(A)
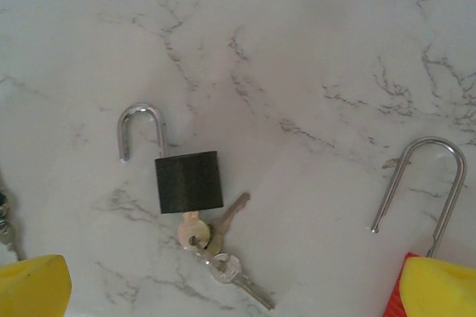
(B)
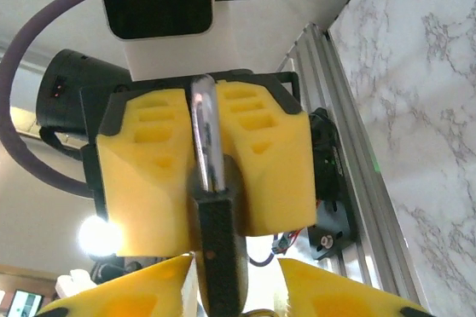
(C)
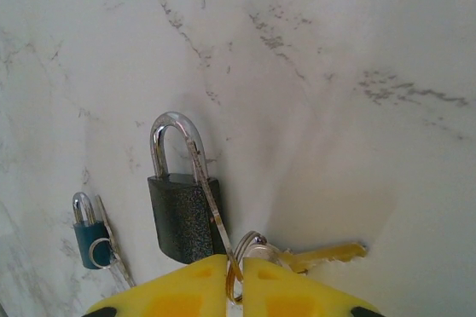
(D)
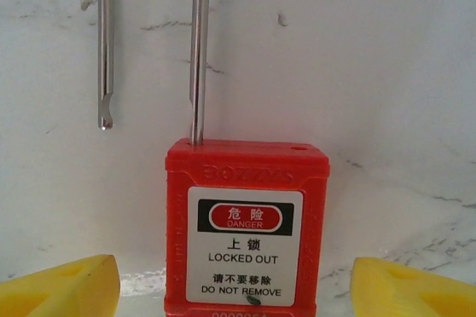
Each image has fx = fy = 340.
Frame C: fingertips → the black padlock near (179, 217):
2.7 centimeters
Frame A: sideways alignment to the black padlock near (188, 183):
left by 2.3 centimeters
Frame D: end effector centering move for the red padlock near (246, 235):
right by 0.3 centimeters / up by 1.8 centimeters
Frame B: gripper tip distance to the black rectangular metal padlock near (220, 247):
3.1 centimeters
